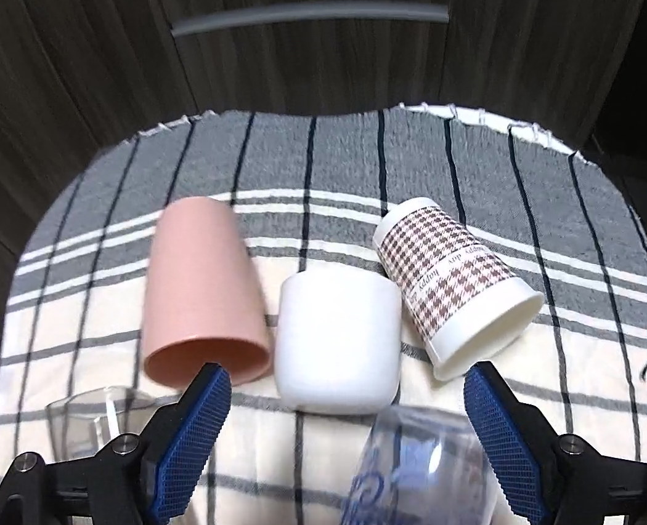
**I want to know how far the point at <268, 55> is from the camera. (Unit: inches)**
Approximately 29.2 in.

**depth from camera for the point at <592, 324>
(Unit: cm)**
The point at <592, 324> sits about 21.7 cm away.

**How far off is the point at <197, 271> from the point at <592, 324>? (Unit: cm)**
~26.2 cm

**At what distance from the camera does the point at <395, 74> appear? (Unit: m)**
About 0.755 m.

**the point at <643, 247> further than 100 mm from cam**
yes

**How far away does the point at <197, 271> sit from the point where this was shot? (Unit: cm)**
The camera is 19.8 cm from the point at <197, 271>.

